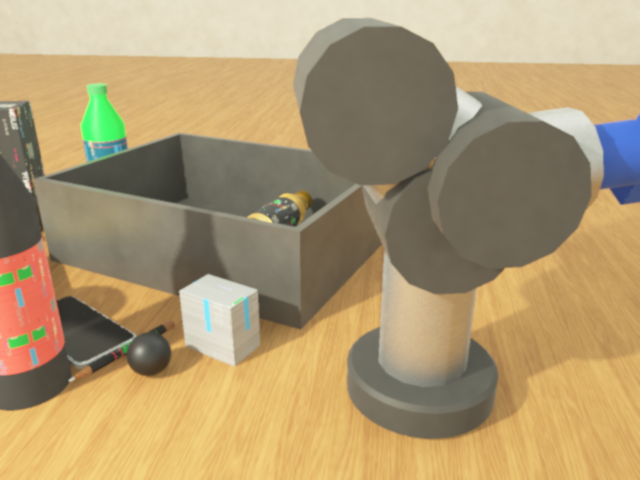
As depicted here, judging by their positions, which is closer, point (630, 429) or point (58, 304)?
point (630, 429)

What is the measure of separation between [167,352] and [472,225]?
32.6 cm

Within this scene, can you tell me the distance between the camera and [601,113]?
69.34 inches

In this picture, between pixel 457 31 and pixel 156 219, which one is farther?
pixel 457 31

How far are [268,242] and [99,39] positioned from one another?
10.105 ft

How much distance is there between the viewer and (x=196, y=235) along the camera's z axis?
2.162ft

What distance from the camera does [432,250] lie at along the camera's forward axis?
1.383 ft

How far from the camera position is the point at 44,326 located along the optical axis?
1.667ft

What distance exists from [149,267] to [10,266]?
250 millimetres

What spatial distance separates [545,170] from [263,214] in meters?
0.450

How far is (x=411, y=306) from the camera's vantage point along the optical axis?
0.468 m

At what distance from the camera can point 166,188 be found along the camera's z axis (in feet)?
3.220

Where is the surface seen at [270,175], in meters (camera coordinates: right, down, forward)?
(-0.081, -0.106, 0.935)

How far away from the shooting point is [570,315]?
26.38 inches

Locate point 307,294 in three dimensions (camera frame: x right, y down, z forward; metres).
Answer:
(-0.014, 0.061, 0.639)

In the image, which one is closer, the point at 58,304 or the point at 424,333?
the point at 424,333

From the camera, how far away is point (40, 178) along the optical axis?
2.479 ft

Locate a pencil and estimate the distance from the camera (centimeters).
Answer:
(118, 353), 58.5 centimeters
